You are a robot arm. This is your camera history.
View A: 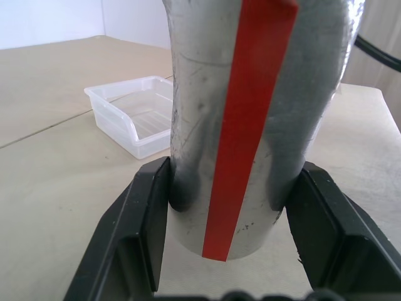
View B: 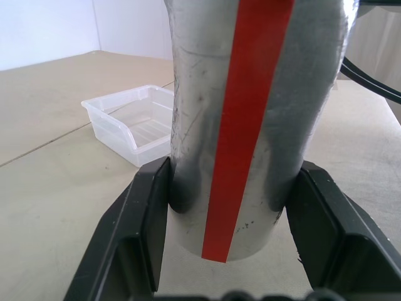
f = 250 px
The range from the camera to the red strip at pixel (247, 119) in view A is six centimetres.
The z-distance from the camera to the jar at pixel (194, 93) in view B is six centimetres.
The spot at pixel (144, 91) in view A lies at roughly thirty-three centimetres from the camera.
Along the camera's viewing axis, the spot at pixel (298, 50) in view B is six centimetres out.
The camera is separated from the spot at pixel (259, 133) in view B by six centimetres.
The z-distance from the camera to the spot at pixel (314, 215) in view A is seven centimetres.
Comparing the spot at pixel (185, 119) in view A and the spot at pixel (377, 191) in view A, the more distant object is the spot at pixel (377, 191) in view A.
